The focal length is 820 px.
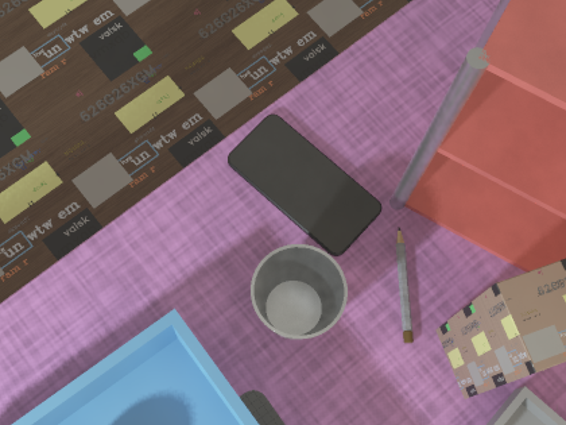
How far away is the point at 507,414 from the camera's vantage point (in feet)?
2.48

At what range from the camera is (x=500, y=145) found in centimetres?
70.5

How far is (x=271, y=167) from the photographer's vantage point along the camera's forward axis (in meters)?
0.84

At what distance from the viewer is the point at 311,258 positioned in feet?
2.50

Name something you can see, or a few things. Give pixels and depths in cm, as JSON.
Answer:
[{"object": "cup", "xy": [298, 292], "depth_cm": 80.8}, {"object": "phone", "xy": [305, 185], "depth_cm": 84.0}, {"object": "pencil", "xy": [403, 289], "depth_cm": 81.0}]
